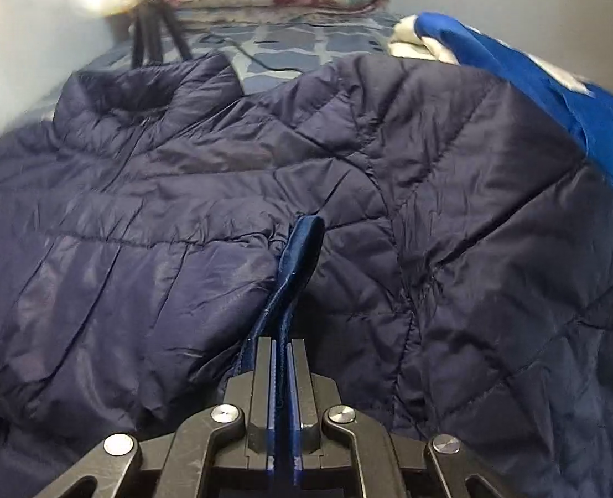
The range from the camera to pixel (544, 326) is 0.116 m.
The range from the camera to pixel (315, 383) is 0.092 m.
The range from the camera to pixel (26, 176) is 0.223 m.
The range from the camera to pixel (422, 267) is 0.166 m.
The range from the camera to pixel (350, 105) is 0.239 m.
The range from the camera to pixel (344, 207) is 0.198 m.
